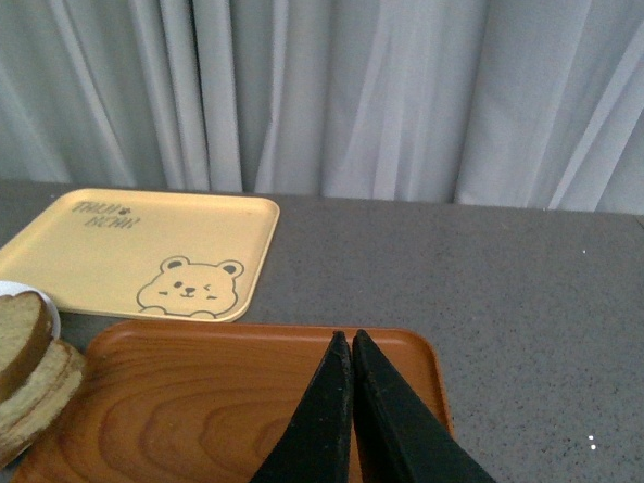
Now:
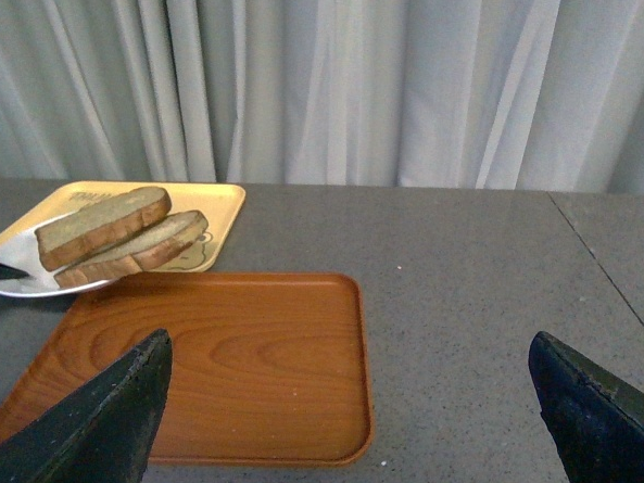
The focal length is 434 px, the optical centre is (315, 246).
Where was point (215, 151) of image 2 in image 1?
[243, 157]
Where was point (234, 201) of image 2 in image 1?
[266, 219]
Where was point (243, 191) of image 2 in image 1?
[277, 207]
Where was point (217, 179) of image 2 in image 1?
[244, 187]
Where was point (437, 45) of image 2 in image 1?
[527, 39]
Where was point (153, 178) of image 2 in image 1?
[169, 184]
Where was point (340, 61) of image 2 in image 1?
[402, 56]
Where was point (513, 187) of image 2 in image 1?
[593, 208]
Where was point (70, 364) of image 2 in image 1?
[74, 458]
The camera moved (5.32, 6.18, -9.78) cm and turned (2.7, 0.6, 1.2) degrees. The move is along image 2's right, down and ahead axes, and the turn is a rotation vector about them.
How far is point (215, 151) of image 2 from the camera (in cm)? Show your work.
In image 1: (243, 157)
Lens distortion: small
Without the rotation = (243, 157) rotated by (-2.7, -0.6, -1.2) degrees = (237, 180)
Disparity in y = 180 − 151 = 29 px
Pixels from centre = 180 − 246 = -66 px
Depth = (focal length × move down − pixels from centre × move ahead) ÷ disparity = (434 × 6.18 − (-66) × (-9.78)) ÷ 29 = (2682.12 − 645.48) ÷ 29 = 2036.64 ÷ 29 = 70.2 cm
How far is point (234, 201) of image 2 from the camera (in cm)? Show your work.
In image 1: (266, 219)
Lens distortion: small
Without the rotation = (266, 219) rotated by (-2.7, -0.6, -1.2) degrees = (261, 241)
Disparity in y = 241 − 201 = 40 px
Pixels from centre = 241 − 246 = -5 px
Depth = (focal length × move down − pixels from centre × move ahead) ÷ disparity = (434 × 6.18 − (-5) × (-9.78)) ÷ 40 = (2682.12 − 48.9) ÷ 40 = 2633.22 ÷ 40 = 65.8 cm
